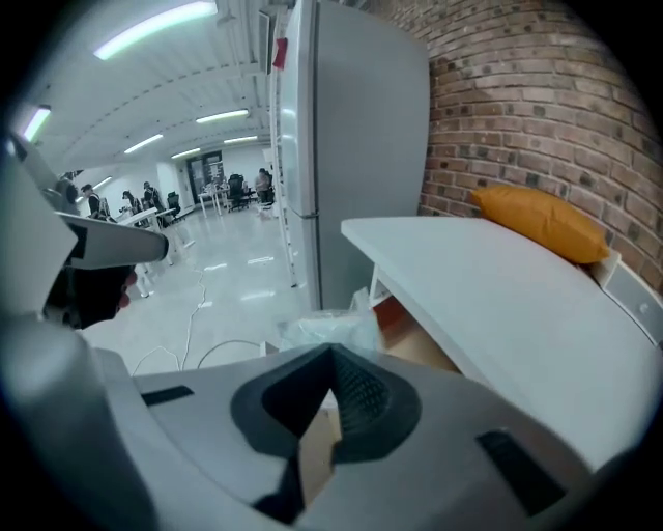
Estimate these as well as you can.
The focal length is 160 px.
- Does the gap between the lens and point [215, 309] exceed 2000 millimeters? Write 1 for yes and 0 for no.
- 0
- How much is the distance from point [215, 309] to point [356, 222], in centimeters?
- Somewhere around 131.8 centimeters.
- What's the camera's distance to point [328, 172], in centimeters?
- About 44.1 centimeters.
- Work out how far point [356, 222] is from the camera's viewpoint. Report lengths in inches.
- Looks like 8.6 inches.
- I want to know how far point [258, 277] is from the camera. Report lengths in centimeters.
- Maybe 140.2 centimeters.
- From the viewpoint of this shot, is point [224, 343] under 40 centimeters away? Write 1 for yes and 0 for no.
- 0
